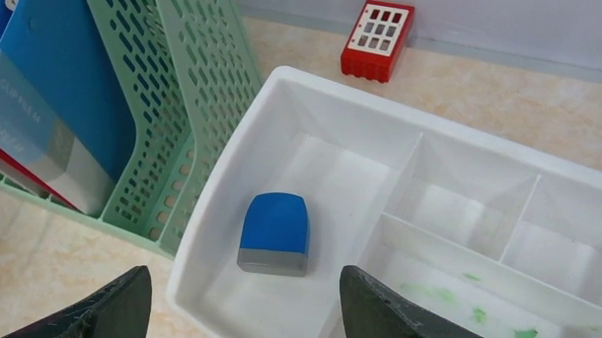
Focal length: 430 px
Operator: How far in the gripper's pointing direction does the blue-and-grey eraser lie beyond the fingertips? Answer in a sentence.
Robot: The approach depth from the fingertips to the blue-and-grey eraser is about 92 mm.
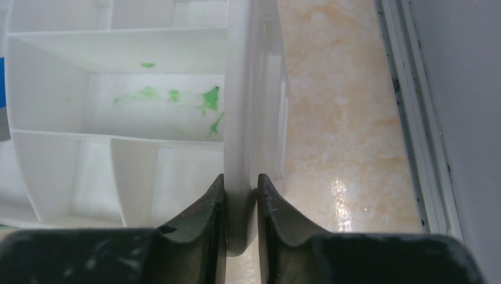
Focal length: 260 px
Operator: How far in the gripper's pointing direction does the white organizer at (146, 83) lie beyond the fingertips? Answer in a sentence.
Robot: The approach depth from the fingertips to the white organizer is about 62 mm.
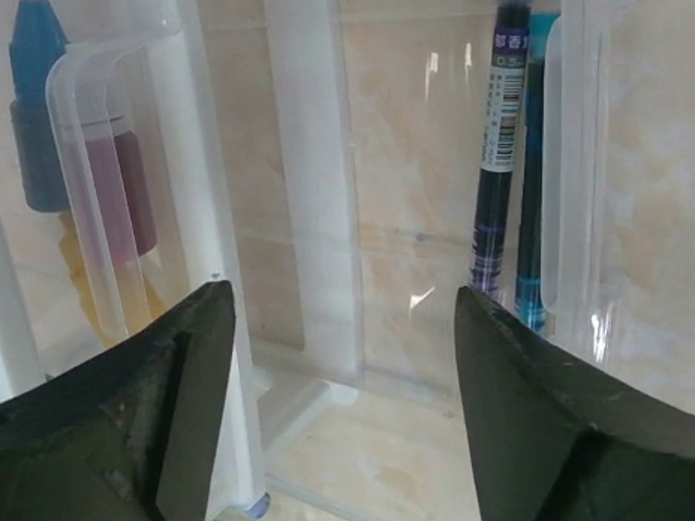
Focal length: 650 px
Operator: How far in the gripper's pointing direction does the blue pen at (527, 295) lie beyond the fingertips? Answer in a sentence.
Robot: The approach depth from the fingertips to the blue pen at (527, 295) is about 28 mm.
